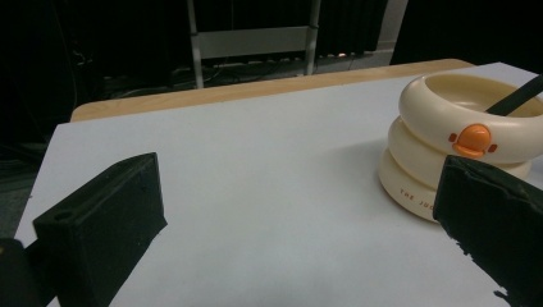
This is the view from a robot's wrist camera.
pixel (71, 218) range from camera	2.1 inches
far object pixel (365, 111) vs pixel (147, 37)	pixel (147, 37)
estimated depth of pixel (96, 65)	65.5 inches
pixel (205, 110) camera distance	14.5 inches
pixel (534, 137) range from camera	6.8 inches
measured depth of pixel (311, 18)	66.9 inches
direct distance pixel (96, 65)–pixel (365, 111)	71.1 inches
